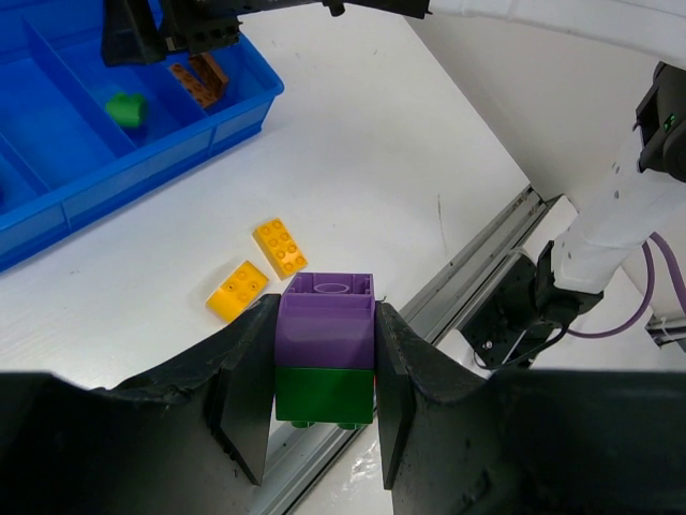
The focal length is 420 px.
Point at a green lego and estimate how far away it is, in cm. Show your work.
Position in the image: (127, 109)
Endpoints: (126, 94), (126, 127)
Apparent size = 127 - 94 = 33 px
Actual size ≈ 3.5 cm
Distance from the camera = focal length * actual size / apparent size = 420 * 3.5 / 33 = 44.5 cm
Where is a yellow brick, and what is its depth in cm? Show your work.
Position in the image: (286, 260)
Endpoints: (267, 256), (293, 239)
Apparent size = sqrt((293 - 267)^2 + (256 - 239)^2) = 31 px
Actual size ≈ 3.5 cm
Distance from the camera = focal length * actual size / apparent size = 420 * 3.5 / 31 = 47.4 cm
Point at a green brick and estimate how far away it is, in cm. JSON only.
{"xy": [337, 396], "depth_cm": 13.6}
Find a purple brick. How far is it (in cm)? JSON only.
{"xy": [325, 324], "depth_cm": 13.3}
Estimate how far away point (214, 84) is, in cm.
50.0
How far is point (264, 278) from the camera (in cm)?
43.3
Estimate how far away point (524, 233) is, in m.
0.696
